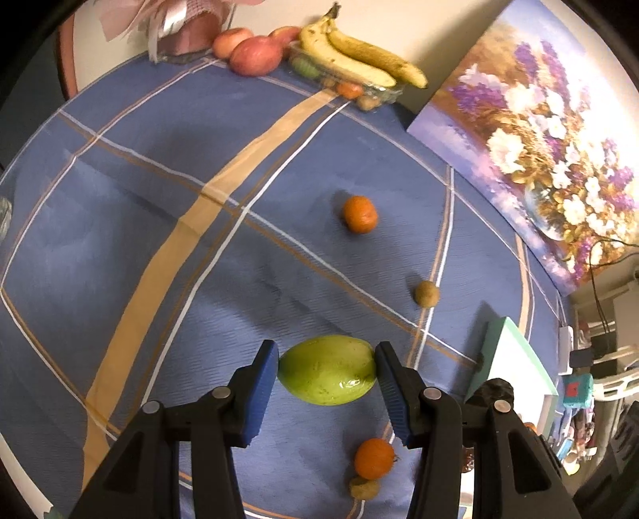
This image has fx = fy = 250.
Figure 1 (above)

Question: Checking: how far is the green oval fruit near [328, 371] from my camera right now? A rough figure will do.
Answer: 4 inches

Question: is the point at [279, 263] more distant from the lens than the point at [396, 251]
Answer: no

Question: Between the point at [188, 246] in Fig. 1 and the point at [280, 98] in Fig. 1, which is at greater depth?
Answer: the point at [280, 98] in Fig. 1

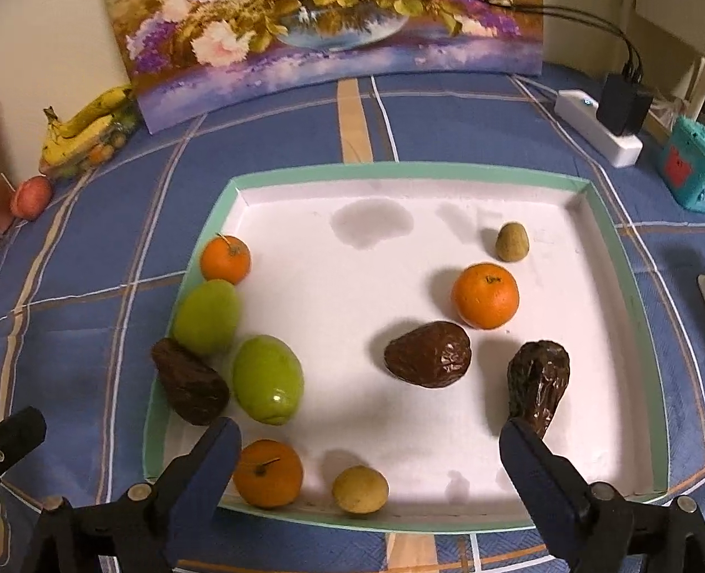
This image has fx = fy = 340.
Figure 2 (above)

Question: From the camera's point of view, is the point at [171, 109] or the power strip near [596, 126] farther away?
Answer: the point at [171, 109]

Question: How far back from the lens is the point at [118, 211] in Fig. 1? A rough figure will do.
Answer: 6 inches

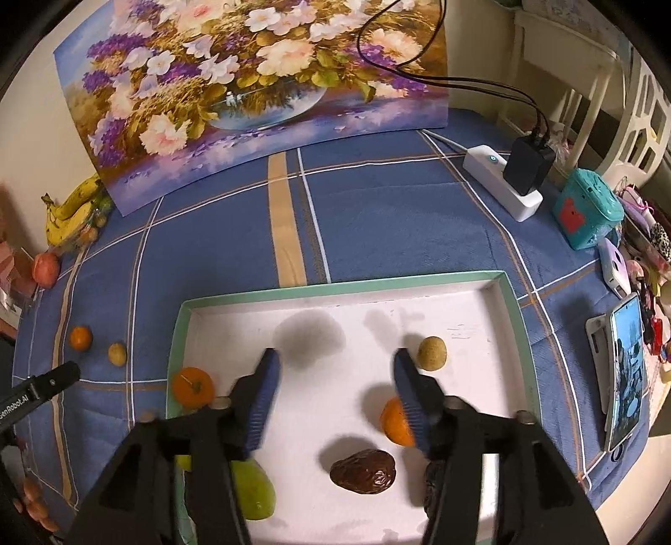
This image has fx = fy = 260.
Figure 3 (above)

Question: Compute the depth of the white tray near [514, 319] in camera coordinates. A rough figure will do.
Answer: 7 inches

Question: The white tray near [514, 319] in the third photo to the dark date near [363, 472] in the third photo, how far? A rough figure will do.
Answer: 6 inches

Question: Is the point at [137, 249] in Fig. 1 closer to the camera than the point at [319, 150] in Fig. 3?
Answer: yes

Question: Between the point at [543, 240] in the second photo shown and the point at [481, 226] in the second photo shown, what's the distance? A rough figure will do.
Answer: 2 inches

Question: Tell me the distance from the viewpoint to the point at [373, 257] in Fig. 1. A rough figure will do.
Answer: 9 inches

